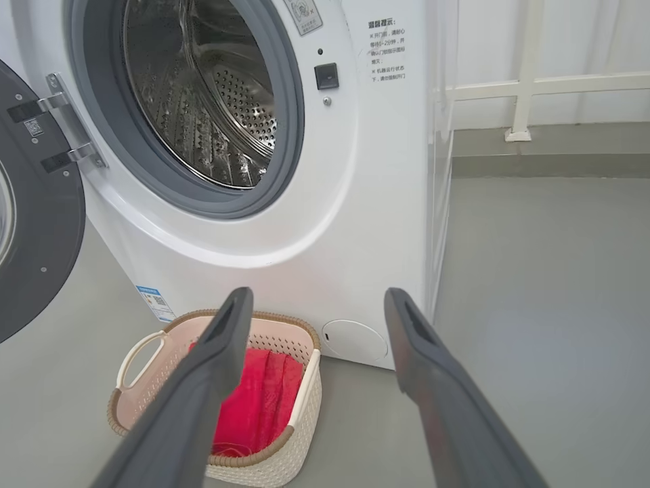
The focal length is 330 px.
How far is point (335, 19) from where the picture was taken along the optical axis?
0.913ft

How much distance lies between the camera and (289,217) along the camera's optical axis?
43.1cm

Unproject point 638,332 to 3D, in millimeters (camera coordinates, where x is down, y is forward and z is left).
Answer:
(143, 535, -507)

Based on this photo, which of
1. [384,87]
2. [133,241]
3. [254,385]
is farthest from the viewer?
[133,241]

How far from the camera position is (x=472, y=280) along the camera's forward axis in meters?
0.693

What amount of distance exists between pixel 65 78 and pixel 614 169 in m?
1.236

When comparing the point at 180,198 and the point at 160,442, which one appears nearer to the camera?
the point at 160,442

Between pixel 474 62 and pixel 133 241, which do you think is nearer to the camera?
pixel 133 241

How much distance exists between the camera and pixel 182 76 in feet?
2.154

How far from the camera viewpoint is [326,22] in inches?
11.17

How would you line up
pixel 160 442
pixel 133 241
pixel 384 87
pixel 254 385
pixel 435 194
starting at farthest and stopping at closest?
pixel 133 241
pixel 254 385
pixel 435 194
pixel 384 87
pixel 160 442

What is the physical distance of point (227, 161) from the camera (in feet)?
2.253

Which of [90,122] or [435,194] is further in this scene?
[90,122]

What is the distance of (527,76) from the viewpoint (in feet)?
2.980

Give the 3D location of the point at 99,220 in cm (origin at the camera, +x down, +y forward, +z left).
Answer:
(-4.1, 55.3, 39.7)

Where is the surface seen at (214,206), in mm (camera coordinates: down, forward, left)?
(-54, 466, 160)

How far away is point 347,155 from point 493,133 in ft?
3.049

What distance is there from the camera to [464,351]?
1.836 feet

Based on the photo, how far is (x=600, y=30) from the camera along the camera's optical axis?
85.2cm

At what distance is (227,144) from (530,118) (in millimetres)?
970

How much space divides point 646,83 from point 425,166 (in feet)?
3.257

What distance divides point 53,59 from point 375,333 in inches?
22.77

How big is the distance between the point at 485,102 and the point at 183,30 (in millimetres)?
877
